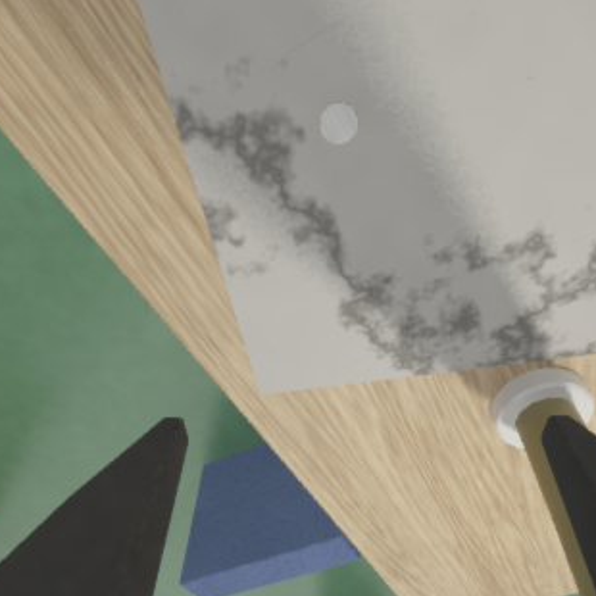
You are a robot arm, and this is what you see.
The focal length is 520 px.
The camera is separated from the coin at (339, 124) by 353 millimeters.
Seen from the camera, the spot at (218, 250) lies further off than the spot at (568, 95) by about 65 millimeters.
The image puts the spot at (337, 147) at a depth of 362 millimeters.
